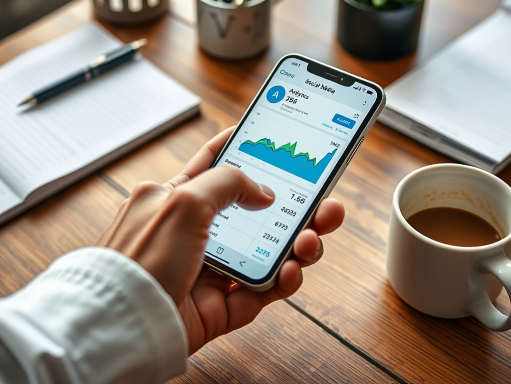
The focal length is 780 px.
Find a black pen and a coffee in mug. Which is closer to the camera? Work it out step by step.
Black pen: at (87, 71), depth ≈ 67.8 cm
Coffee in mug: at (454, 227), depth ≈ 52.7 cm
Depths: 52.7 < 67.8
Closer to the camera: coffee in mug
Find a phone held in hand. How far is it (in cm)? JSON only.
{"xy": [288, 162], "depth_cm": 53.4}
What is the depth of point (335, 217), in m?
0.505
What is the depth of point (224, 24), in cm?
68.7
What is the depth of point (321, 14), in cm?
77.4
